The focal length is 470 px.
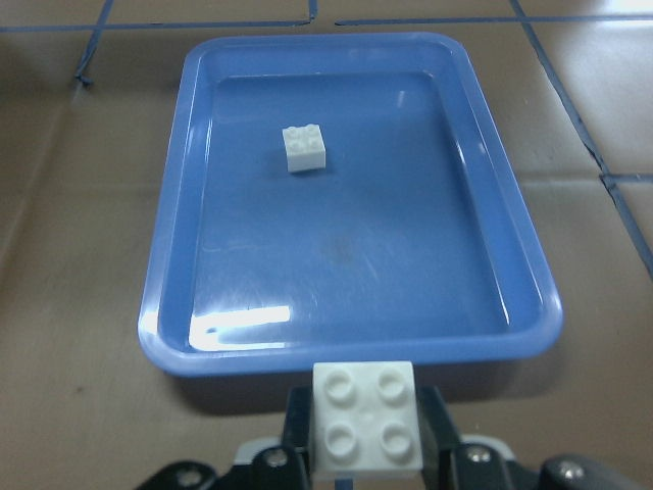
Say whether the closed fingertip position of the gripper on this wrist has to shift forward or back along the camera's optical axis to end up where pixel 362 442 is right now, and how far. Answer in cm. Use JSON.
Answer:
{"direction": "back", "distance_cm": 2.1}

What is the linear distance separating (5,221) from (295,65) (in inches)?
11.39

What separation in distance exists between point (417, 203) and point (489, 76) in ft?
0.633

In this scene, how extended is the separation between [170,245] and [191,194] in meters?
0.062

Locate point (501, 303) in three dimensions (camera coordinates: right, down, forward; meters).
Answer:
(0.120, 0.041, 0.330)

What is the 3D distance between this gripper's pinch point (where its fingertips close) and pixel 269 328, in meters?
0.166

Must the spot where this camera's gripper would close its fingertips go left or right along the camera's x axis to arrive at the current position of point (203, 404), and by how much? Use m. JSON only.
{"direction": "left", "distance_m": 0.088}

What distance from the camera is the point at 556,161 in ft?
1.352

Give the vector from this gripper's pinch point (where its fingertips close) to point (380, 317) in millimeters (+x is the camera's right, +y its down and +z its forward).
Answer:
(23, -8, 164)

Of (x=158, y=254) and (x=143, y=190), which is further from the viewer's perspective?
(x=143, y=190)

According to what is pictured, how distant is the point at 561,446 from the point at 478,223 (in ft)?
0.541

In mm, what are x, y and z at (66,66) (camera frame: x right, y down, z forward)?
(-269, -183, 485)

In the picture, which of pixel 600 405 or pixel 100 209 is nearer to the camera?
pixel 600 405

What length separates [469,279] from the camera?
0.342m

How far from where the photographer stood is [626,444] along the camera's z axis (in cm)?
27.8

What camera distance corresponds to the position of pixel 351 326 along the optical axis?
0.320 m

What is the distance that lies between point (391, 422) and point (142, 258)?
0.873ft

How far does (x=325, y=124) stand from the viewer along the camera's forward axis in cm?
43.6

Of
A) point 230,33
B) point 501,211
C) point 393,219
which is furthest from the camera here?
point 230,33

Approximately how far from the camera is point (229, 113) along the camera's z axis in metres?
0.443

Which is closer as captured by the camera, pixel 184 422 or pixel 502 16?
pixel 184 422

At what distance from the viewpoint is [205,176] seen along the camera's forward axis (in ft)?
1.300

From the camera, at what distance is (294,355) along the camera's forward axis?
0.279 meters

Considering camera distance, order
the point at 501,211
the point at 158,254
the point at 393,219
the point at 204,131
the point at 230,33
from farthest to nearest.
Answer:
the point at 230,33 → the point at 204,131 → the point at 393,219 → the point at 501,211 → the point at 158,254

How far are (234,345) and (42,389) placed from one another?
12.0cm

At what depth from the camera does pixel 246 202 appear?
38.1 cm

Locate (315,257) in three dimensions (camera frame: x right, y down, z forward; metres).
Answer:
(-0.010, 0.009, 0.351)
